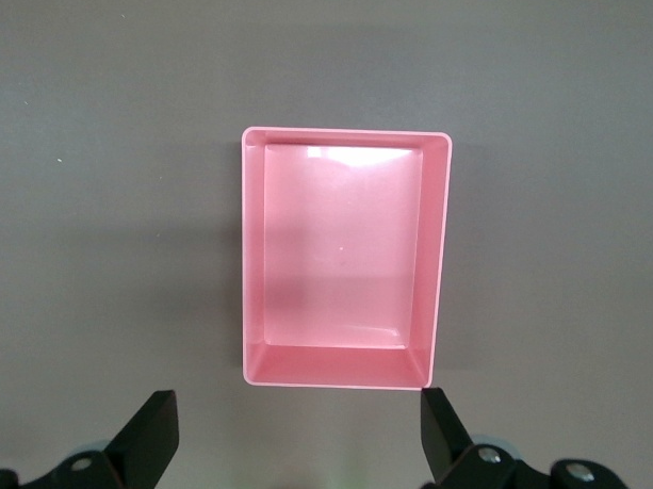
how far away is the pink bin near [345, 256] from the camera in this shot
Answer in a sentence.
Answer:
The camera is 59.6 cm from the pink bin near [345, 256].
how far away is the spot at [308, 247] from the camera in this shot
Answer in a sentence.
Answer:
The camera is 59.4 cm from the spot at [308, 247].
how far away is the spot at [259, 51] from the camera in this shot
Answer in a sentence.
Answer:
The camera is 54.7 cm from the spot at [259, 51].
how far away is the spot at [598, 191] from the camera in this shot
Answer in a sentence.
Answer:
The camera is 57.2 cm from the spot at [598, 191].
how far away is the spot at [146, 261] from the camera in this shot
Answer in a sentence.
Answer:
The camera is 60.1 cm from the spot at [146, 261].
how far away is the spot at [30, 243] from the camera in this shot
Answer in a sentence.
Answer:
The camera is 59.9 cm from the spot at [30, 243].
